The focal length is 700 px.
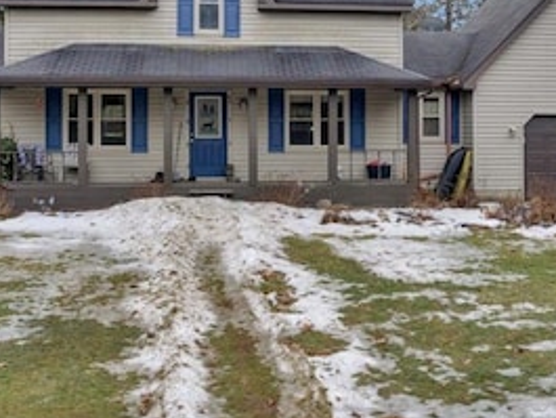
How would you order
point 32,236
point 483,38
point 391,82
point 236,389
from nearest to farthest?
point 236,389 → point 32,236 → point 391,82 → point 483,38

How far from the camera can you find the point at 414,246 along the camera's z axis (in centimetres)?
1165

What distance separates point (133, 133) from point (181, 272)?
8226 mm

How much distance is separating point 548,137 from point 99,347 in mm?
14155

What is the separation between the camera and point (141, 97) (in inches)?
670

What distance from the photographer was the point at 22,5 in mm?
16664

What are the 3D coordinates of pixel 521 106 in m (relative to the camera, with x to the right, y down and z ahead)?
(6.17, -2.62, 17.39)

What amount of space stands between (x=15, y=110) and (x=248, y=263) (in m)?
9.78

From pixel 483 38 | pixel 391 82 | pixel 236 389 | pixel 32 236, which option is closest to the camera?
pixel 236 389

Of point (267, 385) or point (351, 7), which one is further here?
point (351, 7)

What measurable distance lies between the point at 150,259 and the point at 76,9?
905cm

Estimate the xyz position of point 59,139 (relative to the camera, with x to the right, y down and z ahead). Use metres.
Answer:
(-5.22, -1.71, 17.10)

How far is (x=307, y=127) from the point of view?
17.6 m

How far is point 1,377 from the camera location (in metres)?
6.01

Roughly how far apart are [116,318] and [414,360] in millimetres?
3212

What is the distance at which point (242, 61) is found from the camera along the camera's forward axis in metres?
16.3

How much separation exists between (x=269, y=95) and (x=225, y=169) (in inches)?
83.5

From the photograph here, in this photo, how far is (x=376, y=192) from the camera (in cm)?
1607

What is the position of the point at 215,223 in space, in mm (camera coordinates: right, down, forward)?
(-1139, 230, 13119)

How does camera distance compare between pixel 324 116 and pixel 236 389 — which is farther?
pixel 324 116

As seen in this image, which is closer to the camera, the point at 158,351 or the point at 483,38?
the point at 158,351

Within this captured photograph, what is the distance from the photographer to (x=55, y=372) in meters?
6.09

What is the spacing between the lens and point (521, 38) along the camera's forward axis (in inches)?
675
